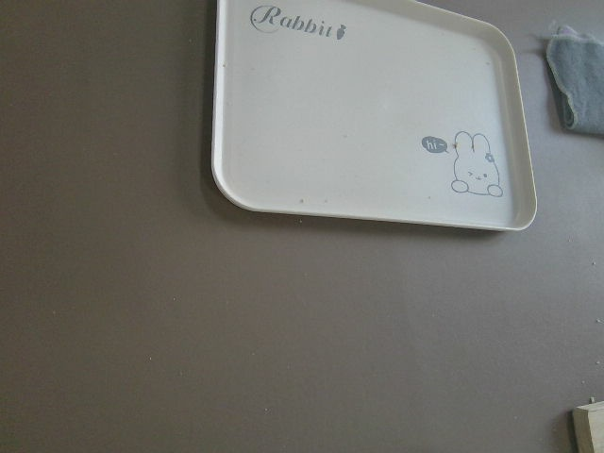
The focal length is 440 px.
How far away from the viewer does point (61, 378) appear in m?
0.258

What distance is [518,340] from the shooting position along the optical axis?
0.387m

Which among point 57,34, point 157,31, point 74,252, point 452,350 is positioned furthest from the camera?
point 452,350

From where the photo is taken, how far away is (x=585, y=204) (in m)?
0.459

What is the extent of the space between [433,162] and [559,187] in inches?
6.15

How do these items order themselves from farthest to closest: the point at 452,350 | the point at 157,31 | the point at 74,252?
the point at 452,350 → the point at 157,31 → the point at 74,252

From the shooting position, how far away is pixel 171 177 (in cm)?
30.8

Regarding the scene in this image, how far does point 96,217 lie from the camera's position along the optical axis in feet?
0.936

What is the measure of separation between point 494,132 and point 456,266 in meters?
0.148

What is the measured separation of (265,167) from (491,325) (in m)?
0.236

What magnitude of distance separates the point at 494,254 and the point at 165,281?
0.287m

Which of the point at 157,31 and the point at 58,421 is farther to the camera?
the point at 157,31

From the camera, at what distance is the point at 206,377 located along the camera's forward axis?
0.287 m

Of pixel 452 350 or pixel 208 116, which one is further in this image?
pixel 452 350

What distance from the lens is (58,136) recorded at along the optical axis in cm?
28.8

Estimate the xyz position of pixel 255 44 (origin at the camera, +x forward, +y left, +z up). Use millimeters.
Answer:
(357, 38, 150)

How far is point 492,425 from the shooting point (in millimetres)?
358

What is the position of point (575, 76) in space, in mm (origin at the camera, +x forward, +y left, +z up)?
(490, -306, 171)

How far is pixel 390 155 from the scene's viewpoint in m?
0.381

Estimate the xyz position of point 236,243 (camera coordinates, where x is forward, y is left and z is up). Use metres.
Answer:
(0.315, 0.047, -0.011)

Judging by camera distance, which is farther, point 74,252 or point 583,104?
point 583,104

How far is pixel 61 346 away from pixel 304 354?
0.511 ft

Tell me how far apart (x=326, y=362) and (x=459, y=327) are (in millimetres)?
125
